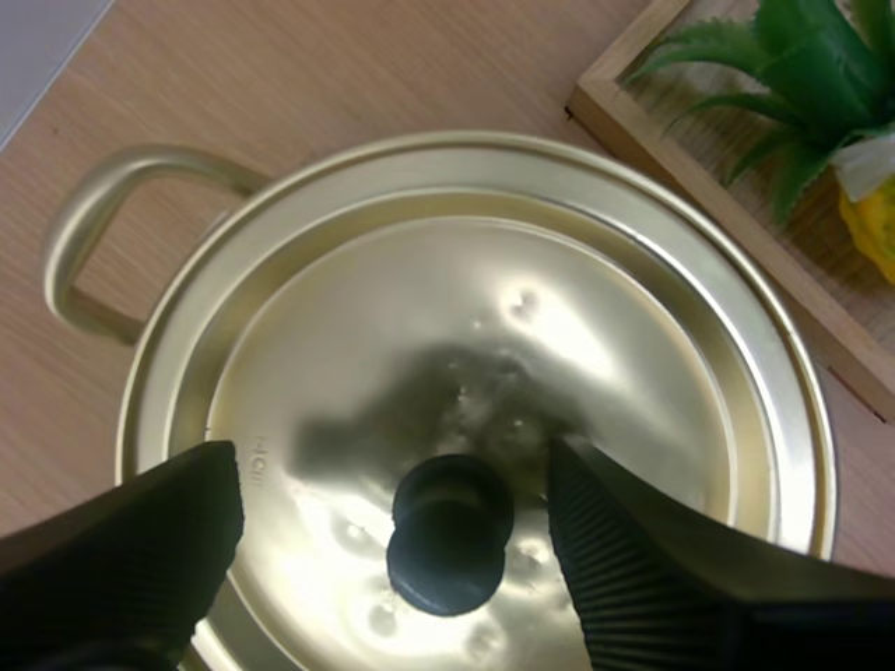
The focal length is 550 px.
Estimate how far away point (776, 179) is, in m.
0.152
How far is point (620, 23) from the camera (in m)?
0.184
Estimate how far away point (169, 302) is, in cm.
12.7
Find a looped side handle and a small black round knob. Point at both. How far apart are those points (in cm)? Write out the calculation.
Looped side handle: at (95, 234), depth ~ 11.2 cm
Small black round knob: at (448, 531), depth ~ 10.3 cm
Gap across the image ~ 9.4 cm
Depth gap = 11.2 - 10.3 = 0.9 cm
Straight-line distance = sqrt(gap across the image**2 + depth gap**2) = sqrt(9.4**2 + 0.9**2) = 9.4 cm
